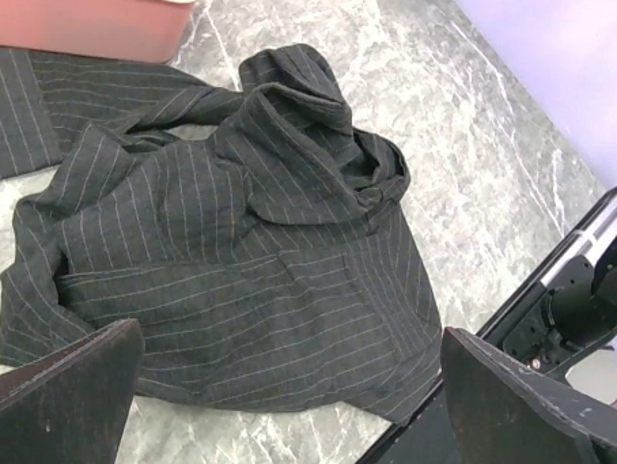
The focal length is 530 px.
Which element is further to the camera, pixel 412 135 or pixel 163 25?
pixel 412 135

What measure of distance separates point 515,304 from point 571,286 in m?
0.059

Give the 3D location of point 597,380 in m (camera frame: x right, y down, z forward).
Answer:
(0.302, 0.155, 0.539)

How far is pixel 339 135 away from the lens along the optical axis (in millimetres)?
401

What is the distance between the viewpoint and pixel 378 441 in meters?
0.420

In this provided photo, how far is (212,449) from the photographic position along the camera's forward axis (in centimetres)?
35.7

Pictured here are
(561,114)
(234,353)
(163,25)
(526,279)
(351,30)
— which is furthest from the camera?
(561,114)

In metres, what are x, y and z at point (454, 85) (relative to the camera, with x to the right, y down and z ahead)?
(0.181, -0.181, 0.671)

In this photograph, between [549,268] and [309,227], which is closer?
[309,227]

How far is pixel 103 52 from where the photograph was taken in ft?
1.482

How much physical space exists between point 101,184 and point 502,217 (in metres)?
0.431

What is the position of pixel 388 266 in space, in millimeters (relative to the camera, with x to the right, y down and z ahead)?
(70, 31, 469)

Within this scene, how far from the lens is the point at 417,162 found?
0.578 m

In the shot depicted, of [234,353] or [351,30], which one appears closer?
[234,353]

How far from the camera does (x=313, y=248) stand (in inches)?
16.80

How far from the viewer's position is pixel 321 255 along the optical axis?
1.406 ft

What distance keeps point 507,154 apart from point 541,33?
19.4 cm

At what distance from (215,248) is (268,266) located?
42mm

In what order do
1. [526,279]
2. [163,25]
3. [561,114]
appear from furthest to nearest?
[561,114]
[526,279]
[163,25]

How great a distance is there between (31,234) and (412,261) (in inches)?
12.37

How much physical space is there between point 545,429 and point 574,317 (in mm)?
488

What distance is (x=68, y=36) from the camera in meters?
0.427

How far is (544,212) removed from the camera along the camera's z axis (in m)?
0.637
